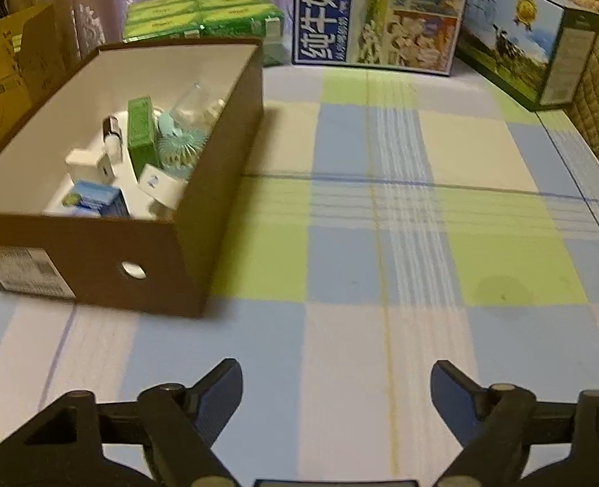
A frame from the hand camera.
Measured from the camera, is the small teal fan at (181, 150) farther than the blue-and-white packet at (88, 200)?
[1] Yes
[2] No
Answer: 1
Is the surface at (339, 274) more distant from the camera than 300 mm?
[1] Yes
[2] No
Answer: 1
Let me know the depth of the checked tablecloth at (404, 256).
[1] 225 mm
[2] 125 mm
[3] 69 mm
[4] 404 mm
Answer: 4
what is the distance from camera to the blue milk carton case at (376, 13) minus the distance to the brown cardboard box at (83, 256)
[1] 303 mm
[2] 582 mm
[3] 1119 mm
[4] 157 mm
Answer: 1
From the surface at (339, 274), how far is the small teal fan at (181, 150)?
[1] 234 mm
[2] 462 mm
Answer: 1
